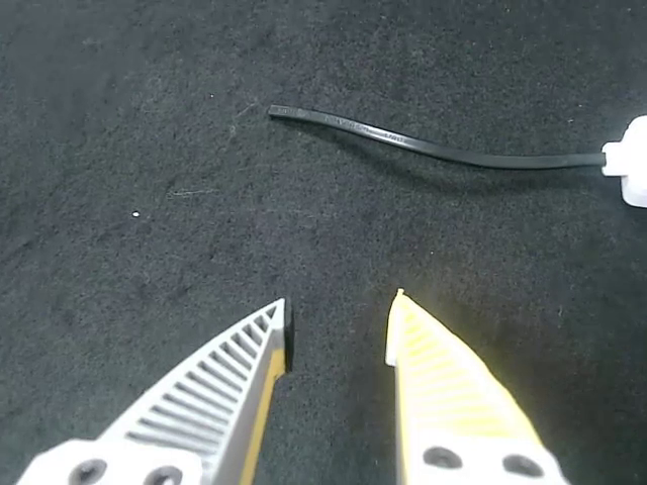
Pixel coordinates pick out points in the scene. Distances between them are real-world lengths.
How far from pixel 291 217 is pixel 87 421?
10.5 cm

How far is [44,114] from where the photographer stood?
0.208 metres

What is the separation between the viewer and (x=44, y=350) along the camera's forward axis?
0.177m

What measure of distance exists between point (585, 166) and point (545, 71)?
0.044m

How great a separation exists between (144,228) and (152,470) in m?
0.130

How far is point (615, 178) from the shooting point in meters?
0.169

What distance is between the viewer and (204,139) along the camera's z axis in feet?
0.637

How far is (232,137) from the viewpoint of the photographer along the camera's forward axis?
0.193 meters

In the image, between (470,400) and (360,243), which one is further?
(360,243)

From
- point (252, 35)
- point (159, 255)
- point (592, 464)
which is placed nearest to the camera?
point (592, 464)

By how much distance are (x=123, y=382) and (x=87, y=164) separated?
9.3 centimetres

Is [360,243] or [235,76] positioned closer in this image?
[360,243]

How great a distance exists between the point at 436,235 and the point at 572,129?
0.221ft

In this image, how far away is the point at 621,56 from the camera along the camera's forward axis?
18.3 cm

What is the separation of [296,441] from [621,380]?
10.8 centimetres

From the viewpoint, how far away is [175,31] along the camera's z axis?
0.696 ft

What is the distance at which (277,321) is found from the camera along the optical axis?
11.7cm

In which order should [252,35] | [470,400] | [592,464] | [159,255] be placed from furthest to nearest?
[252,35], [159,255], [592,464], [470,400]

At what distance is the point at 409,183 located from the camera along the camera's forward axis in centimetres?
17.8

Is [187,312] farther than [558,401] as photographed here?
Yes

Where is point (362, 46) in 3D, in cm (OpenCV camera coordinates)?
(2.1, -8.2, 19.8)

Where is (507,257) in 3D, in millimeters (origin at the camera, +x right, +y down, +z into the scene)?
(70, 7, 165)

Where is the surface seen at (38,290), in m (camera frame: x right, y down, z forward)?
(-0.109, 0.021, 0.184)
